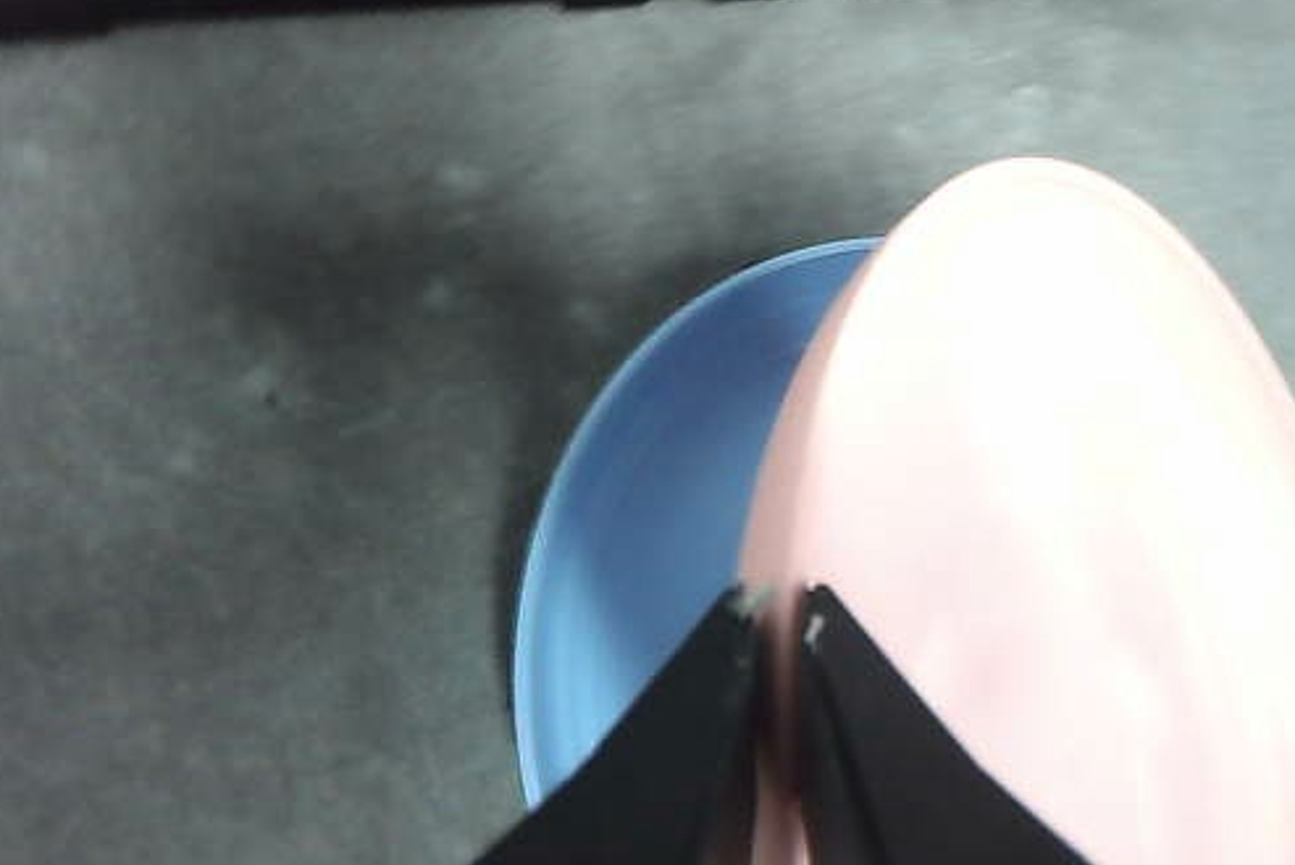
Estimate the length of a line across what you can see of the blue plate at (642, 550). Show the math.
True span ≈ 12.2 cm
Edge pixels: (526, 803), (754, 266)
Apparent span = √((754 - 526)² + (803 - 266)²) = 583 px
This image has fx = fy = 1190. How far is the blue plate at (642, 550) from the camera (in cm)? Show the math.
Depth = focal length × true span / apparent span = 1190 × 12.2 / 583 = 24.9 cm
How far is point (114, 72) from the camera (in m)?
0.269
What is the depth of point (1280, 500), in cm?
25.5
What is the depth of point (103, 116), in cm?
26.5
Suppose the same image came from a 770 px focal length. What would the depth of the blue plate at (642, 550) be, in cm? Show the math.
Depth = focal length × true span / apparent span = 770 × 12.2 / 583 = 16.1 cm
